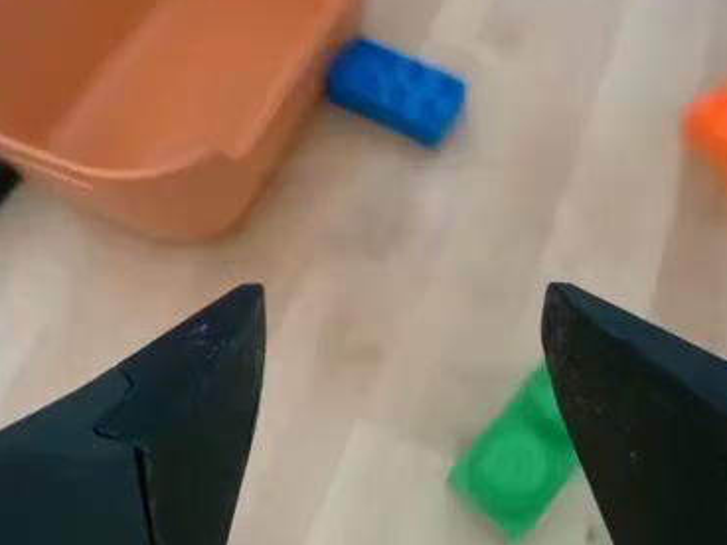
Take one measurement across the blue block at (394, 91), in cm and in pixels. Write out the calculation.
Real size ≈ 3.6 cm
Opposite edges: (380, 122), (410, 57)
Size in pixels = √((410 − 380)² + (122 − 57)²) = 72 px
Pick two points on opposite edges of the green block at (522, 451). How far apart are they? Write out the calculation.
Real size ≈ 2.9 cm
Opposite edges: (491, 425), (562, 484)
Size in pixels = √((562 − 491)² + (484 − 425)²) = 92 px
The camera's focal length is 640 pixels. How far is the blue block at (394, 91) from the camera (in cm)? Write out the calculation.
Depth = focal length × real size ÷ size in pixels = 640 × 3.6 ÷ 72 = 32.0 cm
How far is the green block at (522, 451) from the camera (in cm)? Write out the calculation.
Depth = focal length × real size ÷ size in pixels = 640 × 2.9 ÷ 92 = 20.2 cm
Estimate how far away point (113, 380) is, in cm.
7.2
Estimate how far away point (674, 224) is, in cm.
27.9
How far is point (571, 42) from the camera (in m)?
0.338
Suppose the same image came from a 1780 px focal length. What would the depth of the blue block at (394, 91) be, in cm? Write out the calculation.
Depth = focal length × real size ÷ size in pixels = 1780 × 3.6 ÷ 72 = 89.0 cm
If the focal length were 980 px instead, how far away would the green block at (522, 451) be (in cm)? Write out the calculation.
Depth = focal length × real size ÷ size in pixels = 980 × 2.9 ÷ 92 = 30.9 cm
